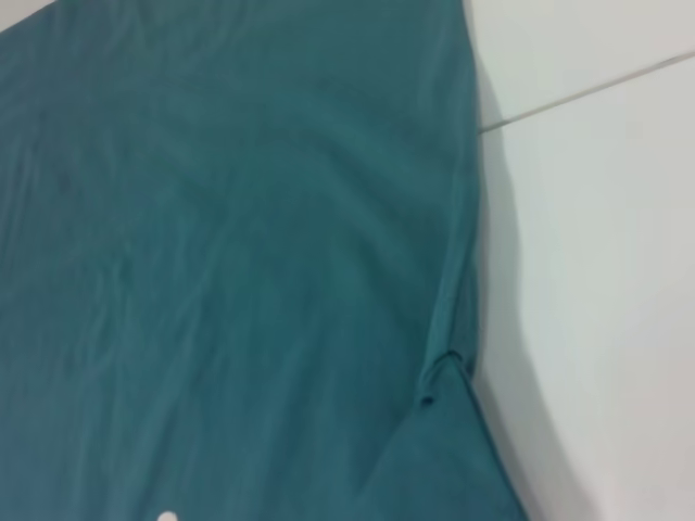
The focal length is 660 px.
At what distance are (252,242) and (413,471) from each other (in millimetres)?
161

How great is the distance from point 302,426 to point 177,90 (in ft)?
0.900

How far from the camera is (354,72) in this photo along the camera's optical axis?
1.294 feet

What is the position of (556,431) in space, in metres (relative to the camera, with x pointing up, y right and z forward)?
(-0.065, 0.079, 0.258)

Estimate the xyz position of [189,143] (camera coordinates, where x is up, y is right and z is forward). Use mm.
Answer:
(79, -108, 436)

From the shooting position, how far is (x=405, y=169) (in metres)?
0.345

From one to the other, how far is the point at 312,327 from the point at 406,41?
179 millimetres

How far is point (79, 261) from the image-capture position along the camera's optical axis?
433 mm

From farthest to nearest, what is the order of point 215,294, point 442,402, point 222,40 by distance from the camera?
1. point 222,40
2. point 215,294
3. point 442,402

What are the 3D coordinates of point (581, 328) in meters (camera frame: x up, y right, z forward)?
(-0.027, 0.093, 0.271)

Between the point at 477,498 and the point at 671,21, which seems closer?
the point at 477,498

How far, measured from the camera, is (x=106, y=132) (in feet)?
1.586

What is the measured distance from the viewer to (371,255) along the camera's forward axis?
1.085 feet

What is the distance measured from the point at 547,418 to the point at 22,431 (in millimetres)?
300

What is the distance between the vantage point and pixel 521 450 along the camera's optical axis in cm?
26.0

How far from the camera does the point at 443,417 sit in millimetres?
275

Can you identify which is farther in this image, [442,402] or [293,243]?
[293,243]

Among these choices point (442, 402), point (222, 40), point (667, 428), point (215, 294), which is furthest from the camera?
point (222, 40)

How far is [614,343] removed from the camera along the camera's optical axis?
0.263 m

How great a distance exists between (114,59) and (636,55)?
0.390 metres

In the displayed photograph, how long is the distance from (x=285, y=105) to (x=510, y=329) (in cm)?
21.0

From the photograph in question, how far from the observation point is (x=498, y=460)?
25.8 cm

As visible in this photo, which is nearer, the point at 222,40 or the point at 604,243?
the point at 604,243
